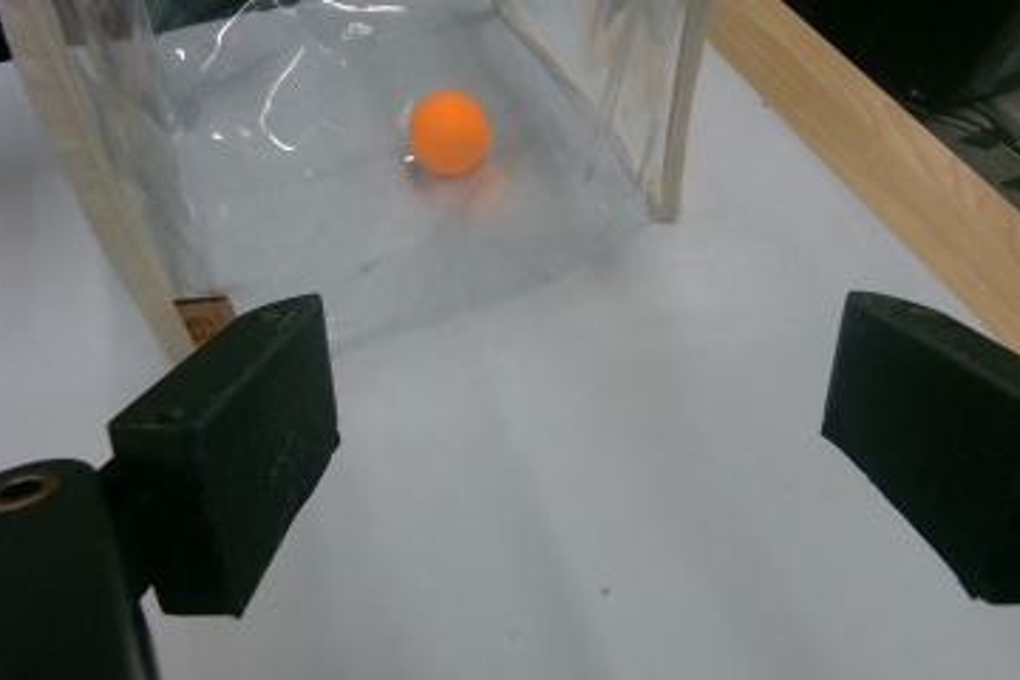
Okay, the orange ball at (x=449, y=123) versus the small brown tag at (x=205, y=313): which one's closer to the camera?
The small brown tag.
